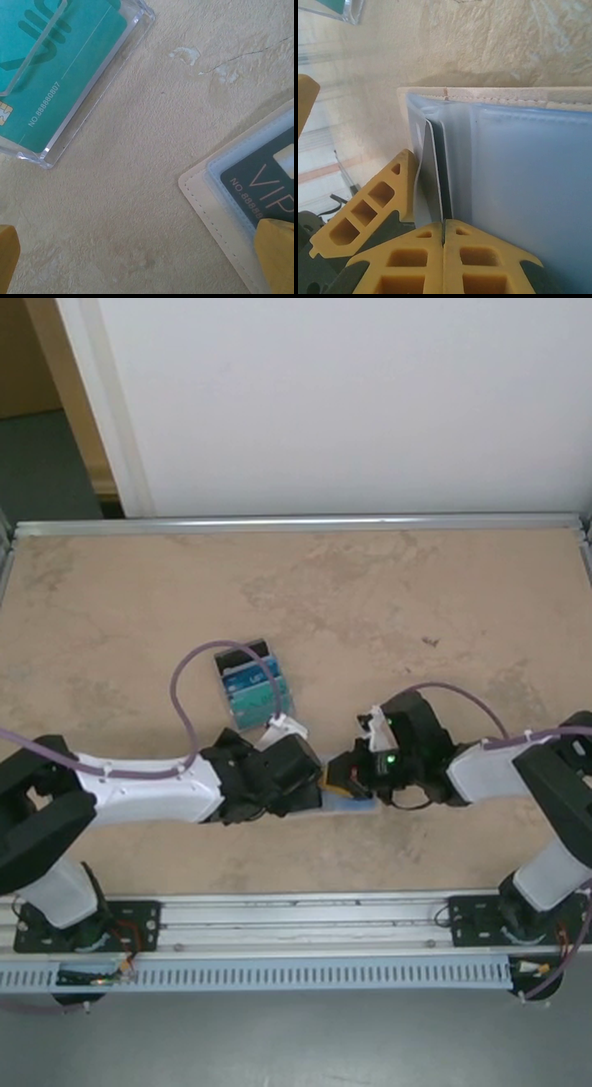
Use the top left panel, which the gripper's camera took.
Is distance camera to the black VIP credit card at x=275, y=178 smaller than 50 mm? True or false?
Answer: False.
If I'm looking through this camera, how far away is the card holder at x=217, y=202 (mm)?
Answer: Around 108 mm.
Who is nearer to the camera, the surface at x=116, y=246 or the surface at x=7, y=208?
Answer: The surface at x=116, y=246.
